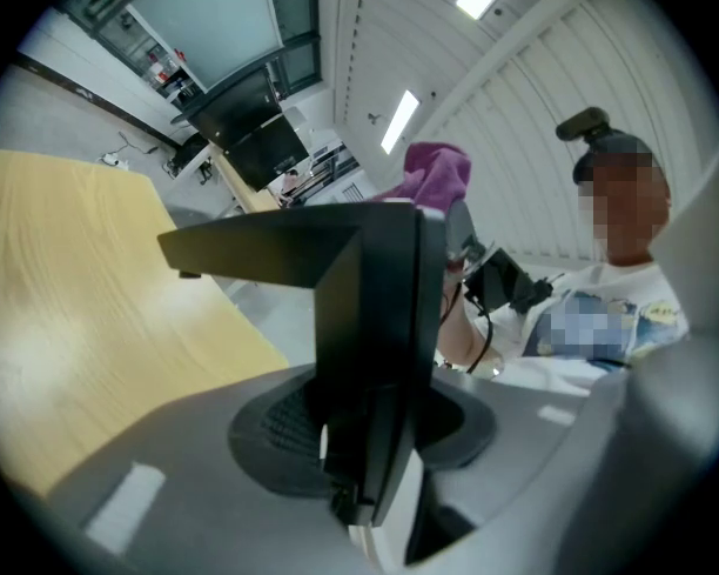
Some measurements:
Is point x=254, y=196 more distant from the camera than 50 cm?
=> yes
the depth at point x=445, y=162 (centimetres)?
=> 12.0 cm
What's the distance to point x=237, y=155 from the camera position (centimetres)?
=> 81.2 cm
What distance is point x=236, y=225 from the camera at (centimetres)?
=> 6.2 cm
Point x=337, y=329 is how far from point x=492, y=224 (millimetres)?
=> 2518 mm
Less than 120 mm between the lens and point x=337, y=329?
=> yes
